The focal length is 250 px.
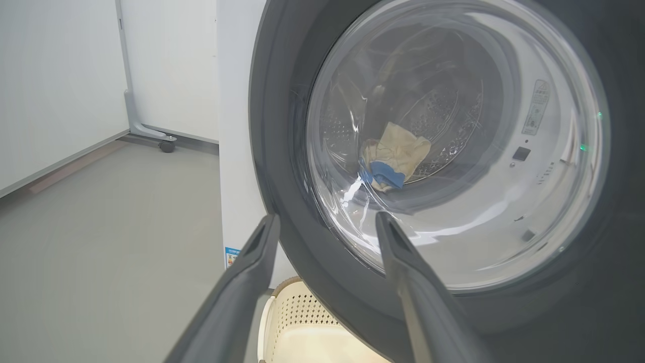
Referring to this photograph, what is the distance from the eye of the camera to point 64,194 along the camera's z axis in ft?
2.00

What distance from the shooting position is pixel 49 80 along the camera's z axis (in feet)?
1.91

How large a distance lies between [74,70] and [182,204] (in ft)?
1.55

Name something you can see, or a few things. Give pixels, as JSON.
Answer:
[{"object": "clothes", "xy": [392, 156]}]

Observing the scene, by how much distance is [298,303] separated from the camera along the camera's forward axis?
0.45m

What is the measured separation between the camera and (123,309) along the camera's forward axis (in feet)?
1.39

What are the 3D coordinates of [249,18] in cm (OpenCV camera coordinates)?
(-8.1, -17.3, 27.0)

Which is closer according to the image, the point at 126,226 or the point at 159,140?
the point at 126,226

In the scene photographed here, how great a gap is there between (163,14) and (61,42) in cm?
26.7

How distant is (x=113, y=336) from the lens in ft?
1.26

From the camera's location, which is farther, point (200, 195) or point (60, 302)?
point (200, 195)

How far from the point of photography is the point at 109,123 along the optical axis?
0.78 m

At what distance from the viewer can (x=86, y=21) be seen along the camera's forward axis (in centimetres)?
62.9

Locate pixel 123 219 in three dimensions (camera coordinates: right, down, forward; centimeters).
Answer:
(-48.6, 11.1, 58.8)

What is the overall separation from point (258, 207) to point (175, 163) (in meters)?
0.60

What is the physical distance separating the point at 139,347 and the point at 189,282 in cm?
13.0

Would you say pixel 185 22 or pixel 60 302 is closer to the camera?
pixel 60 302

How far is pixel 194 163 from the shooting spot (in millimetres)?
858
